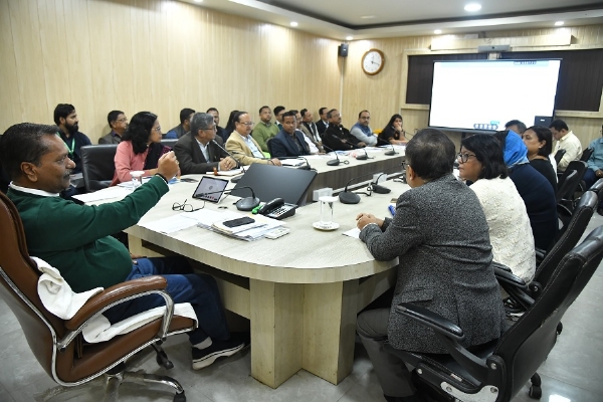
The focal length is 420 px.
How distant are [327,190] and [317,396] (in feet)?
3.67

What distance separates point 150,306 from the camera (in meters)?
1.54

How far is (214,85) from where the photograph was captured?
5.89 m

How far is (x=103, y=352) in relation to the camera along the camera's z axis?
1.37 metres

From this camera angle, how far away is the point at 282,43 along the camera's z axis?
22.6 feet

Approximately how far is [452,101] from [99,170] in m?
5.89

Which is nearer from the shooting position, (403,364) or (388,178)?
(403,364)

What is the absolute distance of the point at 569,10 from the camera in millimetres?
5742

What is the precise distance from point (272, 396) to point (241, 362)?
0.28 m

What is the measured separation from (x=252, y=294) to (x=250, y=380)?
418 mm

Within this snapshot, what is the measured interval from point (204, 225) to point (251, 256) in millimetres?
407

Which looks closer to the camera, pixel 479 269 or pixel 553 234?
pixel 479 269

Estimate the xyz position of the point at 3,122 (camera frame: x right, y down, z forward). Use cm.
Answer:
(-281, -74, 395)

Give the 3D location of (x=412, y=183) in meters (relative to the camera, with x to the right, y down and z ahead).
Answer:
(0.42, -0.07, 1.58)

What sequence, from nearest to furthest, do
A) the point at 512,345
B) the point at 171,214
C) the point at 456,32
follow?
the point at 512,345 → the point at 171,214 → the point at 456,32

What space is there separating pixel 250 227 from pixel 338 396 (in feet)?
2.63

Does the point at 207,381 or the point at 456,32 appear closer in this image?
the point at 207,381

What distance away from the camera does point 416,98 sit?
25.2 feet

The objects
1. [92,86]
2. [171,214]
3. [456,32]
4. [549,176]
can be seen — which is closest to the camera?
[171,214]

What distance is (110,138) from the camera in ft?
15.0

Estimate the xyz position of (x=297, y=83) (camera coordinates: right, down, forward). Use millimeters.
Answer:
(-62, -2062, 7371)

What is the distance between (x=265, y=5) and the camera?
565cm

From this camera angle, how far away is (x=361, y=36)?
782cm
